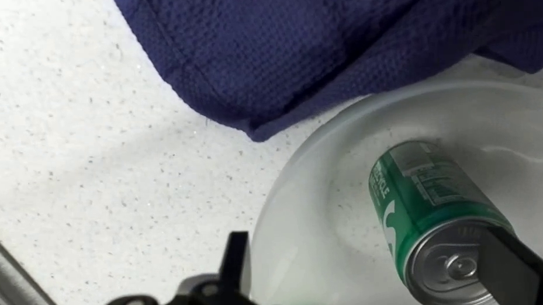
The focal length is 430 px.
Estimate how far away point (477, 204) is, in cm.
19.5
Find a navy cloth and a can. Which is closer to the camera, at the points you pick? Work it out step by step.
Navy cloth: pixel (263, 55), depth ≈ 24.0 cm
Can: pixel (437, 212), depth ≈ 19.6 cm
Depths: 19.6 < 24.0
Answer: can
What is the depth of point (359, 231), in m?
0.315
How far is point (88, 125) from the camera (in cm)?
28.2
